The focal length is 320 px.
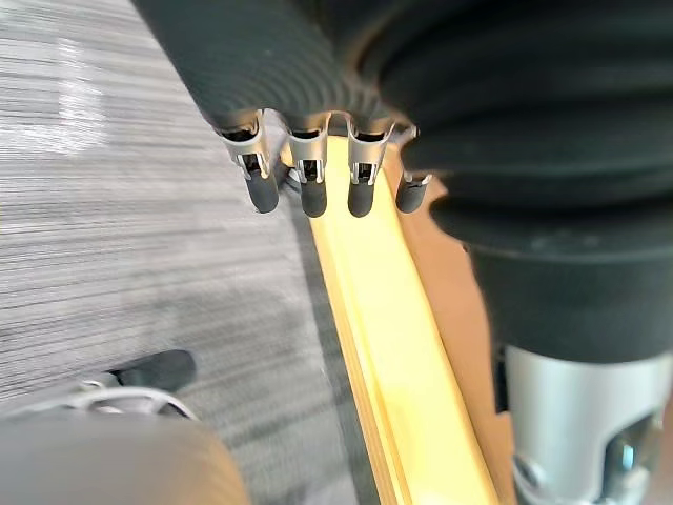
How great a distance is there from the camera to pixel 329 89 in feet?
0.250

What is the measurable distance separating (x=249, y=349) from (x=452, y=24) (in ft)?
1.916

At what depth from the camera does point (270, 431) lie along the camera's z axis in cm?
54.5

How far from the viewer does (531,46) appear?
4.3 centimetres

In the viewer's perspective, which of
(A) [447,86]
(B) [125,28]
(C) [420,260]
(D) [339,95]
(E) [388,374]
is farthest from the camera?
(B) [125,28]

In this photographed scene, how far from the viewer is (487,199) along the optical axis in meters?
0.061

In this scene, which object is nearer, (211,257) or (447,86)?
(447,86)

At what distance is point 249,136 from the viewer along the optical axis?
0.414ft

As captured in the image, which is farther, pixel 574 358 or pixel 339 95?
pixel 339 95

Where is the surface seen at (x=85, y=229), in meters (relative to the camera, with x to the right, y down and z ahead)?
(-0.416, -0.051, 0.510)

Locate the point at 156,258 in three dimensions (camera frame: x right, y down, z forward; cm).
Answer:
(-32.3, -0.6, 54.3)

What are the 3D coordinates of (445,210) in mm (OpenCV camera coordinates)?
(22, -11, 70)

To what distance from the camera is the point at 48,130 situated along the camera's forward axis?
1.727 ft

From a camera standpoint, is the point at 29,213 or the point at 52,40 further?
the point at 52,40

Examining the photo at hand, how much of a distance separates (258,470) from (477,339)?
0.410m

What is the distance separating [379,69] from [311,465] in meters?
0.637

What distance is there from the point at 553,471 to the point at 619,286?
0.040 metres

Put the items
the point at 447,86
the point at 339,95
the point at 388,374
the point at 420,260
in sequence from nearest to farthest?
the point at 447,86 → the point at 339,95 → the point at 388,374 → the point at 420,260

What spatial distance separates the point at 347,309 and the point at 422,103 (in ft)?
1.421

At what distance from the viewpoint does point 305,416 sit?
1.895 ft

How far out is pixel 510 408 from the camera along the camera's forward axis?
0.069 m

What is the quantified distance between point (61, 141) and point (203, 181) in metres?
0.223

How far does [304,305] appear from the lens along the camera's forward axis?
63.7 cm
